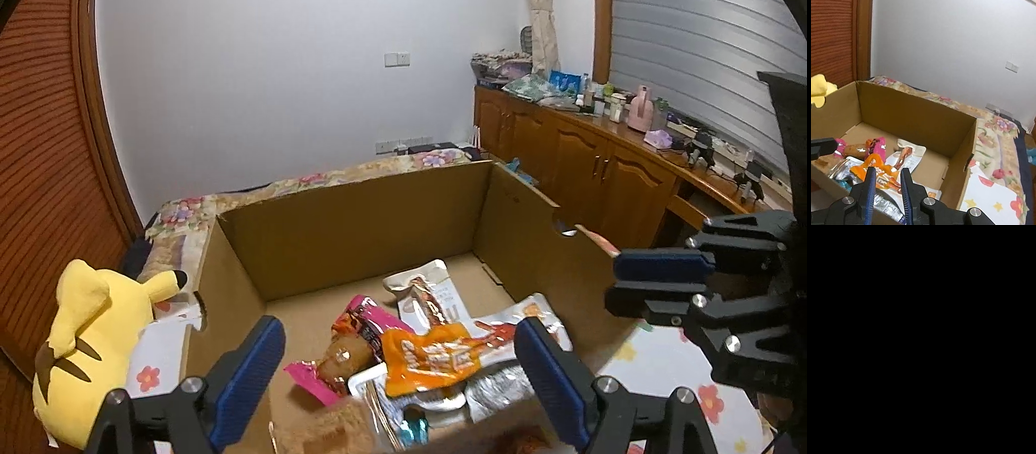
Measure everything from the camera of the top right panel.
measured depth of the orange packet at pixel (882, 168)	262 mm
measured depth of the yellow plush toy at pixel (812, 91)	587 mm
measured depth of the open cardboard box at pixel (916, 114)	342 mm
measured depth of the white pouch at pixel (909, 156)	314 mm
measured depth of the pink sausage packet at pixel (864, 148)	295 mm
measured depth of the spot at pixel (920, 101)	327 mm
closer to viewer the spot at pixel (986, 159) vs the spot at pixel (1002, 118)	the spot at pixel (986, 159)
